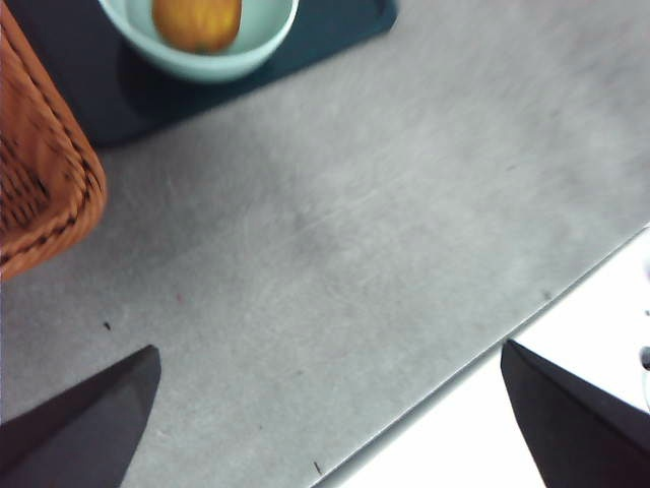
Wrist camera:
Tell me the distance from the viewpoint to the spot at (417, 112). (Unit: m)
0.370 m
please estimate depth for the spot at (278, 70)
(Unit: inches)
13.4 in
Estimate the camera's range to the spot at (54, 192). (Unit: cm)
26.0 cm
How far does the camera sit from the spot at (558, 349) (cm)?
36.5 cm
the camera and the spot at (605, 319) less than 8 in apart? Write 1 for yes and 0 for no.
0
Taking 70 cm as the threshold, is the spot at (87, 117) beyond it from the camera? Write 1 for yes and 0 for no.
0
